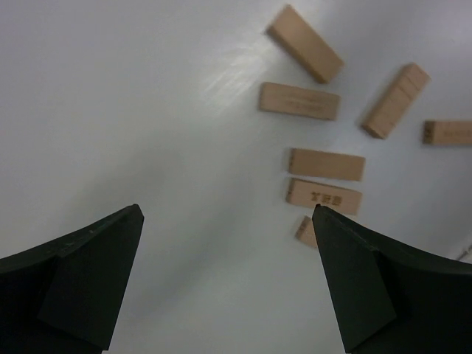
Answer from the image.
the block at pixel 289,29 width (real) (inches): 1.1
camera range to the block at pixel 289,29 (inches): 10.1
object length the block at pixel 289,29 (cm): 7.5
